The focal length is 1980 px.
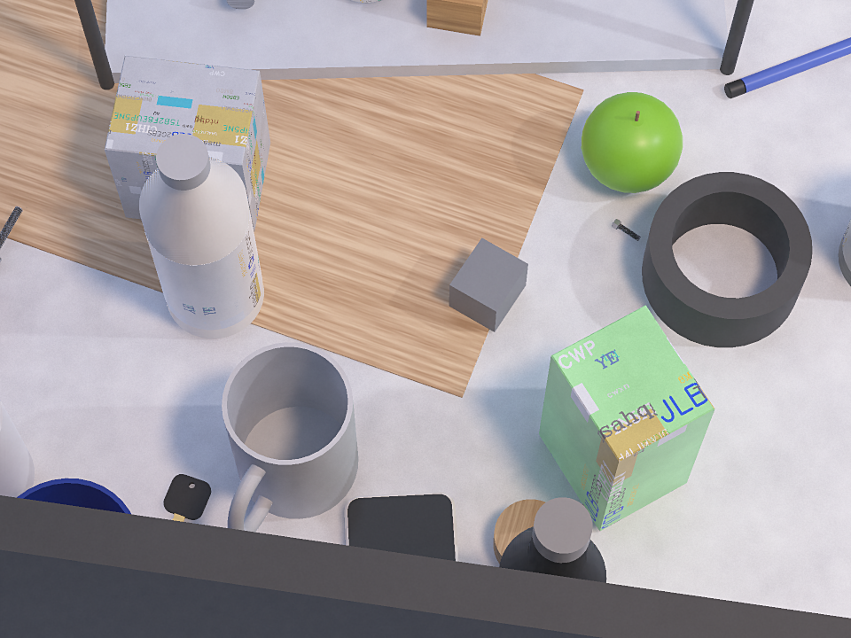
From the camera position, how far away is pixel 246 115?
125.4 cm

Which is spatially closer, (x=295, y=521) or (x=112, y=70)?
(x=295, y=521)

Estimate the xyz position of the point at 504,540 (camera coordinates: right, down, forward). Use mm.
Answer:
(49, 137, 1227)

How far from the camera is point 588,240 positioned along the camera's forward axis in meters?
1.331

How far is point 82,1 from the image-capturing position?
4.167ft

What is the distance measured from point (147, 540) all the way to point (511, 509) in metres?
0.548

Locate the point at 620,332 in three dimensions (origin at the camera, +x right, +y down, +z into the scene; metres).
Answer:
(0.114, 0.008, 1.157)

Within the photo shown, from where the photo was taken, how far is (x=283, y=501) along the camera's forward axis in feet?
4.008

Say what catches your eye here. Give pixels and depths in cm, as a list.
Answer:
- mug (289,424): 127.5 cm
- key (186,497): 125.6 cm

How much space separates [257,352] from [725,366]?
31.7 cm

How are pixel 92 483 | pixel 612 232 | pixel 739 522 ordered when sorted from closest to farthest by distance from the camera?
pixel 92 483, pixel 739 522, pixel 612 232

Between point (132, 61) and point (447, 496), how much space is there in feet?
1.128

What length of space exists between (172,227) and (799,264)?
403 millimetres

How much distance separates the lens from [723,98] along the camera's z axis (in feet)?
4.507

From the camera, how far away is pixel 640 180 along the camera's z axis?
1.305m

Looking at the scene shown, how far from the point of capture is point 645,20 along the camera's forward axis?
1379 millimetres

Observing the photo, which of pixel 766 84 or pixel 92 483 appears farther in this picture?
pixel 766 84

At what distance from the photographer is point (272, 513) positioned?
1.253 meters
